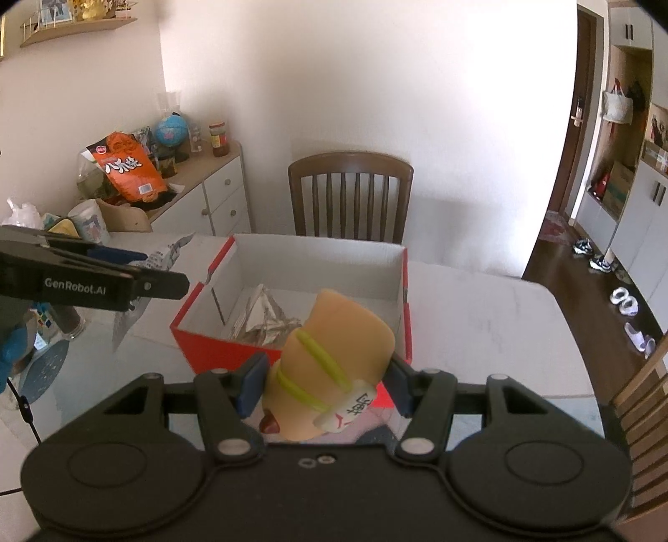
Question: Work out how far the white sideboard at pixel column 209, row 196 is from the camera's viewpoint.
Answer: The distance between the lens and the white sideboard at pixel column 209, row 196 is 99.4cm.

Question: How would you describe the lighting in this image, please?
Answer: Soft indoor light, brighter on the wall at right.

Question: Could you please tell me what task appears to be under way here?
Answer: Items seem to be being picked up and put into or taken out of an open box on a table.

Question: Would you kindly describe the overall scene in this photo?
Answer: This is a home interior with a pale table in front of a plain white wall, with a wooden chair behind it and cabinets to the left. A black gripper in the foreground holds a soft-looking beige object with green bands near an open red and white box, while another gripper marked GenRobot reaches in from the left. On the right, a hallway with shoes on a dark floor leads towards a door.

